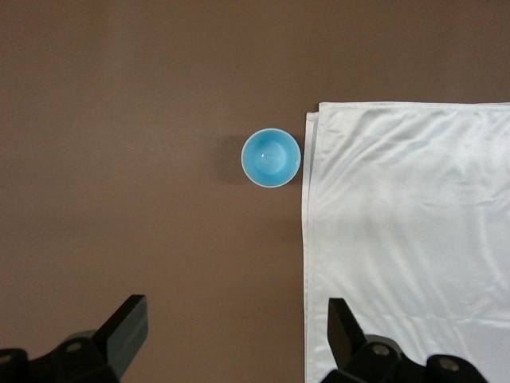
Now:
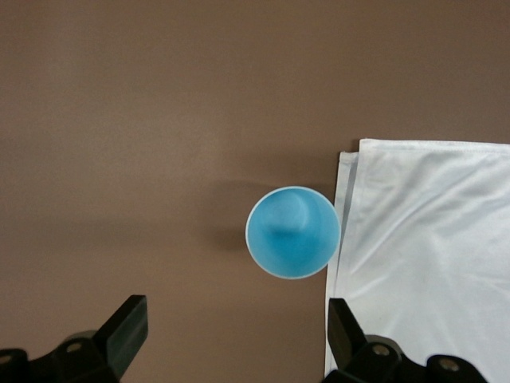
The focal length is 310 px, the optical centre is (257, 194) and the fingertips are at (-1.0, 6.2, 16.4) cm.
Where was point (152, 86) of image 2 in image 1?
[178, 73]
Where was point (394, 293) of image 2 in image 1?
[348, 211]
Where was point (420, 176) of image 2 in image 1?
[362, 127]
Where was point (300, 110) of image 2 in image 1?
[278, 85]
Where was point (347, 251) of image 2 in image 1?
[314, 181]
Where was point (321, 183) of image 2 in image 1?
[295, 134]
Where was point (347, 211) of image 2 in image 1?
[313, 153]
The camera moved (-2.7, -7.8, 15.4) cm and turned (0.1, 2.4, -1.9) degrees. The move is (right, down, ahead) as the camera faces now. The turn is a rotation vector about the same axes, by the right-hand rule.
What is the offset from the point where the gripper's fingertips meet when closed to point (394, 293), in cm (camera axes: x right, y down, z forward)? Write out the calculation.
Match in image 1: (348, 211)
Lens distortion: small
With the camera's turn undone = (348, 211) rotated by (-0.1, -2.4, 1.9) degrees = (333, 214)
Disparity in y = 214 - 293 = -79 px
Pixels from centre = 214 - 194 = 20 px
Depth = (focal length * move down - pixels from centre * move ahead) / disparity = (310 * (-7.8) - 20 * 15.4) / (-79) = (-2418 - 308) / (-79) = -2726 / (-79) = 34.5 cm
Right of the camera = (x - centre x) * depth / focal length = (394 - 257) * 34.5 / 310 = 15.2 cm
Down from the camera = (y - centre y) * depth / focal length = (293 - 194) * 34.5 / 310 = 11.0 cm
From the fingertips = (right, down, depth) - fingertips = (15.2, 11.0, 34.5) - (-1.0, 6.2, 16.4) = (16.2, 4.8, 18.1) cm
Between the fingers? no
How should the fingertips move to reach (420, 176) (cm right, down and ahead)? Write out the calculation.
Match in image 1: (362, 127)
Lens distortion: small
With the camera's turn undone = (362, 127) rotated by (-0.1, -2.4, 1.9) degrees = (350, 132)
Disparity in x = 350 - 420 = -70 px
Pixels from centre = 350 - 257 = 93 px
Depth = (focal length * move right - pixels from centre * move ahead) / disparity = (310 * (-2.7) - 93 * 15.4) / (-70) = (-837 - 1432.2) / (-70) = -2269.2 / (-70) = 32.4 cm
Right of the camera ~ 17.2 cm
Down from the camera ~ -1.9 cm
From the fingertips = (right, down, depth) - fingertips = (17.2, -1.9, 32.4) - (-1.0, 6.2, 16.4) = (18.2, -8.1, 16.0) cm
Between the fingers? no
